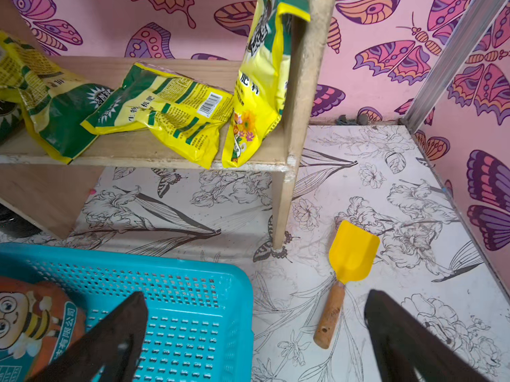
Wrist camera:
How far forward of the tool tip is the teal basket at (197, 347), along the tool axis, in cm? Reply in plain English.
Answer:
The along-axis distance from the fingertips to the teal basket at (197, 347) works out to 12.0 cm.
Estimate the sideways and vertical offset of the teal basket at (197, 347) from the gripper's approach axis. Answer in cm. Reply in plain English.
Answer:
In gripper coordinates, pointing the fingers straight at the teal basket at (197, 347) calls for a shift of 8.6 cm to the left and 25.3 cm down.
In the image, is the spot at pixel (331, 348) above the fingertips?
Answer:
No.
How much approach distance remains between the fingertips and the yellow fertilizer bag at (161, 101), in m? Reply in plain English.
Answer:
The remaining forward travel before the fingers are even with the yellow fertilizer bag at (161, 101) is 0.200 m.
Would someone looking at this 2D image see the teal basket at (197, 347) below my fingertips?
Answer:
Yes.
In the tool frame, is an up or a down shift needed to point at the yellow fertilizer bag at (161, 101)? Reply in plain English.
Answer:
In the tool frame, pointing straight at the yellow fertilizer bag at (161, 101) requires the gripper to move up.
